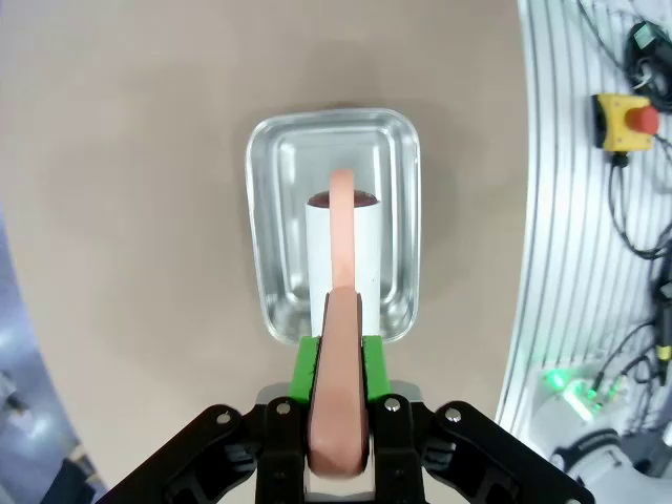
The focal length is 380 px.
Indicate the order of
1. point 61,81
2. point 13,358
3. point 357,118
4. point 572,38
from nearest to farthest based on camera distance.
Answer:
1. point 357,118
2. point 61,81
3. point 572,38
4. point 13,358

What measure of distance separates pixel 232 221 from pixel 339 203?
0.634 ft

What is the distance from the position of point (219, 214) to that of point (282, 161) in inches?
3.46

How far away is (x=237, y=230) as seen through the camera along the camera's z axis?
0.345m

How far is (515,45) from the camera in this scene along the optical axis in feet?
0.936

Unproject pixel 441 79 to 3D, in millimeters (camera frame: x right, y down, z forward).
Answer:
(93, -156, 300)

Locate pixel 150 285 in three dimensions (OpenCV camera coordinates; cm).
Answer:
(-19.1, 2.8, 36.3)

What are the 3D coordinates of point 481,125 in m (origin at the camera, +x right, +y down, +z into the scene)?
(0.131, -0.118, 0.311)

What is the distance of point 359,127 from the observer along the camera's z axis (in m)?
0.286

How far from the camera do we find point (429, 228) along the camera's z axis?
1.119ft

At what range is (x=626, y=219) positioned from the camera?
473mm

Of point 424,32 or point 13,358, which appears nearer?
point 424,32

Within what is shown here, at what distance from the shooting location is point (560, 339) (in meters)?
0.536

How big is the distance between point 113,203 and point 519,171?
1.298 ft

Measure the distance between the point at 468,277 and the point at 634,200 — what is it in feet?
1.229

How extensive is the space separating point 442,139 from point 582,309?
409mm

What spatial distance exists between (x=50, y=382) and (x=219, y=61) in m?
1.904

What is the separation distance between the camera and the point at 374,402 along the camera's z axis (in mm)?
108

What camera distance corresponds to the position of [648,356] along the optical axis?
1.749ft

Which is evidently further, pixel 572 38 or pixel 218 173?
pixel 572 38

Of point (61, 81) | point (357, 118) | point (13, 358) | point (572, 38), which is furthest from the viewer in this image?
point (13, 358)

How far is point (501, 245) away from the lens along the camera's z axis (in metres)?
0.343
